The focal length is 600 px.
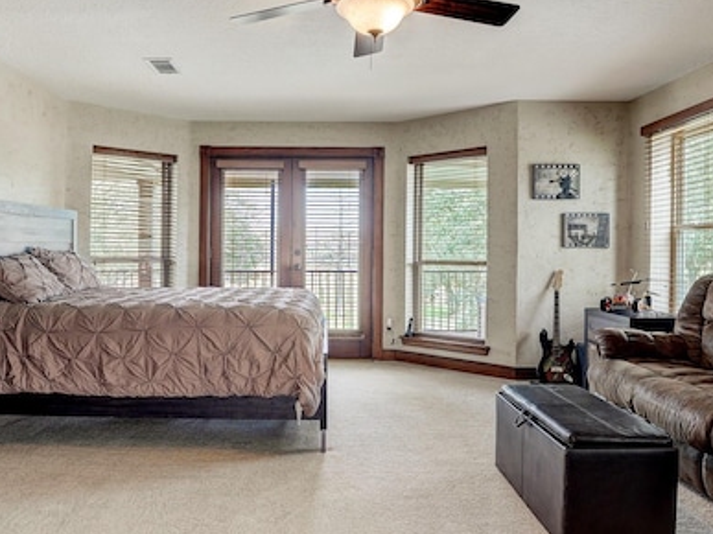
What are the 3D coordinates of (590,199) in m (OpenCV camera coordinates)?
(2.10, -0.61, 5.60)

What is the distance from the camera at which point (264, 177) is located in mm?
6265

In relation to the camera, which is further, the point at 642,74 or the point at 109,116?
the point at 109,116

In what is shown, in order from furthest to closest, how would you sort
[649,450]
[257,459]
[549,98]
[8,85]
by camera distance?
[549,98]
[8,85]
[257,459]
[649,450]

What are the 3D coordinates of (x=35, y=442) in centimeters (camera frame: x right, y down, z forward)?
(-190, 104, 347)

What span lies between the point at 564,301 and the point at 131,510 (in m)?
4.21

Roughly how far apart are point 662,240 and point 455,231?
1.79 m

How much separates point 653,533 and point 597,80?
358 cm

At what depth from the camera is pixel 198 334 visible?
3308 millimetres

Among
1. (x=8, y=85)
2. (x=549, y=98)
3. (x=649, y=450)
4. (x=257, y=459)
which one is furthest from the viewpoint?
(x=549, y=98)

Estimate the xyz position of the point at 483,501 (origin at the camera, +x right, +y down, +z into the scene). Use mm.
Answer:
(568, 1061, 2816)

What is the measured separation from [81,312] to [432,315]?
3717 mm

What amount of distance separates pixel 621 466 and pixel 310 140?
4.61 metres

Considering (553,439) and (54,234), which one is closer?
(553,439)

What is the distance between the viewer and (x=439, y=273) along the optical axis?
6160 millimetres

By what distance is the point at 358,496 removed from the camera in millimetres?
2841

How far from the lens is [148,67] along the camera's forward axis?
4.35 metres

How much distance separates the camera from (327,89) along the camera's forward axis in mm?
5007

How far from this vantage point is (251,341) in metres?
3.31

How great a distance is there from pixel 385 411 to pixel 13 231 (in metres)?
2.98

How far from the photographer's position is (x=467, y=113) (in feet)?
19.3

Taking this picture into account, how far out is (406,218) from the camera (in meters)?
6.24

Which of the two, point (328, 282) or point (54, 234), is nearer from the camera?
point (54, 234)
